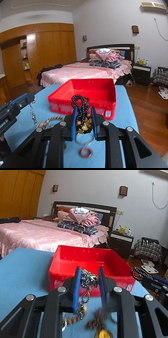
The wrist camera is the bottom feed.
dist the blue table at <12, 277> to pixel <26, 179>: 12 ft
depth to pixel <159, 181>: 5 ft
measured depth of pixel <118, 222>: 7 ft
camera range to pixel <26, 179>: 8 ft
